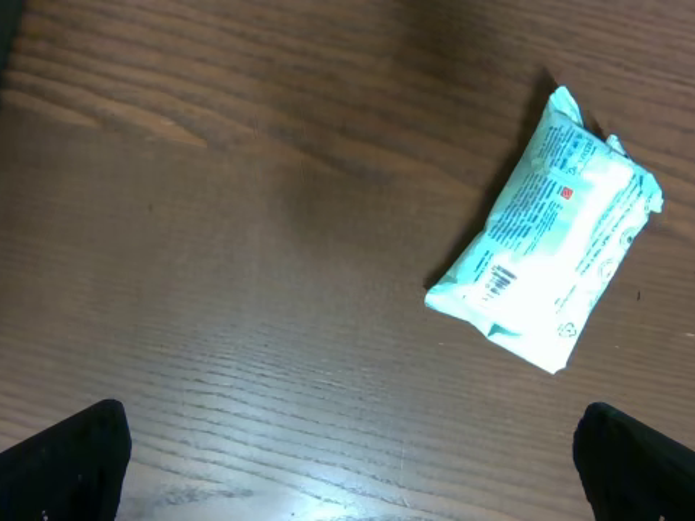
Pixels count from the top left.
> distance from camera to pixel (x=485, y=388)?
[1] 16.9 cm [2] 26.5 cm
2
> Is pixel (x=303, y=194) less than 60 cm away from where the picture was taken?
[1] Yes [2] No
1
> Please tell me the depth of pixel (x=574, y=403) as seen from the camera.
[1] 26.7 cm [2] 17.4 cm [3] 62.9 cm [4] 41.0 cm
1
